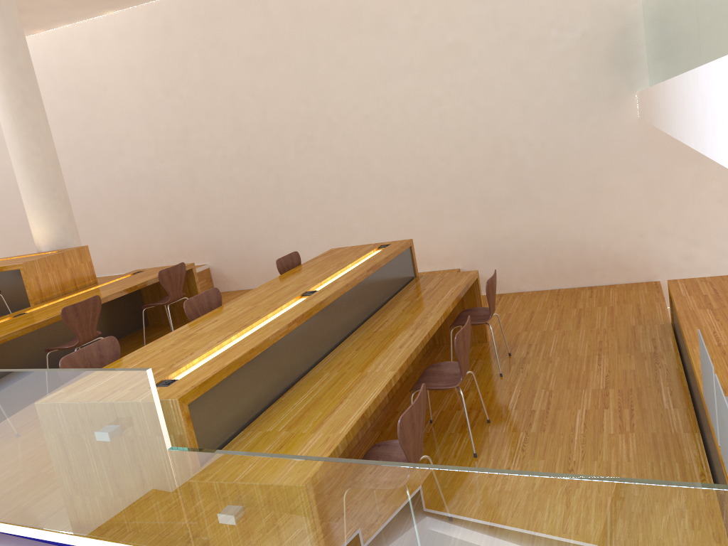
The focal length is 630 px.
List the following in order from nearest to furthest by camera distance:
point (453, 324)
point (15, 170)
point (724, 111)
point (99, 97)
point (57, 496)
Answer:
point (724, 111), point (57, 496), point (453, 324), point (15, 170), point (99, 97)

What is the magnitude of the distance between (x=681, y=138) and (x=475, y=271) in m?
2.97

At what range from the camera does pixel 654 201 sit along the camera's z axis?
5873mm

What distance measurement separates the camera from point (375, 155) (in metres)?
6.73

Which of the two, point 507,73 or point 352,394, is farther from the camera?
point 507,73

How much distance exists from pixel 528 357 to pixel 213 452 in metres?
3.00

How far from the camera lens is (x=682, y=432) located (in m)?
3.28

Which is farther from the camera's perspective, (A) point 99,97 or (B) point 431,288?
(A) point 99,97

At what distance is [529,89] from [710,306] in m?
2.85

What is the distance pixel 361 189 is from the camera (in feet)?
22.6

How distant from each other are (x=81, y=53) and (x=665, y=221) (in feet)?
22.7

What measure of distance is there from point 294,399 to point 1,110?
496cm

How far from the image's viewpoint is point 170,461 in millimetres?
2413

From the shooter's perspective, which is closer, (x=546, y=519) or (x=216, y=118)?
(x=546, y=519)

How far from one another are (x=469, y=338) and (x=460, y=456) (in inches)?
25.6

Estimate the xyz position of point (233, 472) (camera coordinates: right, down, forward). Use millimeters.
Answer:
(-465, 710, 2245)

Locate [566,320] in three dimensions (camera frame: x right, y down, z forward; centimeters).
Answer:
(172, 41, 536)

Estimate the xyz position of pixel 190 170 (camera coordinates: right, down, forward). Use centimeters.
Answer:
(-209, -124, 761)

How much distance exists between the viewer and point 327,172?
698 cm

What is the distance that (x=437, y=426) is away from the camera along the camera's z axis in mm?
3855

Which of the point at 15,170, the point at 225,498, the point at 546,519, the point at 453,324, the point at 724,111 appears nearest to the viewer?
the point at 724,111

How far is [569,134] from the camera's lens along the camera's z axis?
599 cm

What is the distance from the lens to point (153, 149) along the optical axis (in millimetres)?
7729
